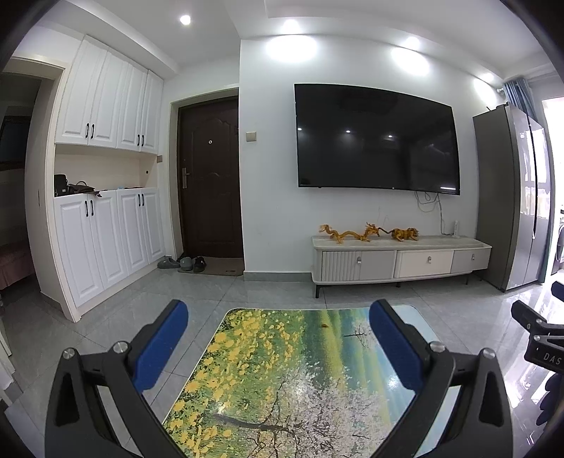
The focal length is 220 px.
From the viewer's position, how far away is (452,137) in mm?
1384

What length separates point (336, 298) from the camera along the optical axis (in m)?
1.57

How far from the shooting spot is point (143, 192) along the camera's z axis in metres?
1.98

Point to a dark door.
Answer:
(209, 176)

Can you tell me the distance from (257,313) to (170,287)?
153.5 cm

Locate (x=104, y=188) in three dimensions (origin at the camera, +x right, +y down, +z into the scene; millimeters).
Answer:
(-1711, -484, 1575)

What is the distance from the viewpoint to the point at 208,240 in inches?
100.75

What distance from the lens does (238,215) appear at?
243.9cm

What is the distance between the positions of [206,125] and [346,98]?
65.88 inches

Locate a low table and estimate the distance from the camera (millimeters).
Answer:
(282, 370), 389 millimeters

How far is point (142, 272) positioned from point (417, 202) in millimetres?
2827

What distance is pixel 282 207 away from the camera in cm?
176.9

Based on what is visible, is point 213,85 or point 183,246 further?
point 183,246

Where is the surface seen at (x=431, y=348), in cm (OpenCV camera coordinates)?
(6.1, 4.4, 6.1)

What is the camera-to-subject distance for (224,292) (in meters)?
1.73

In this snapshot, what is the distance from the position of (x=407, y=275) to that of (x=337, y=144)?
1.18 m

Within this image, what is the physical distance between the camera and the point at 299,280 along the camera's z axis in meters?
1.88

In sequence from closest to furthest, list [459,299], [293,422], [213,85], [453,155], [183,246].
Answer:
[293,422] < [459,299] < [453,155] < [213,85] < [183,246]

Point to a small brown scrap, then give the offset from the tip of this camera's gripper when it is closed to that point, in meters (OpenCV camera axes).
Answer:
(324,325), offset (0.122, 0.201, 0.407)
